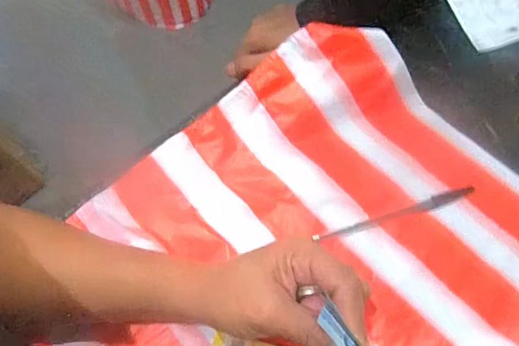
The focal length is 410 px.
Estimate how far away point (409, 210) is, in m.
0.35
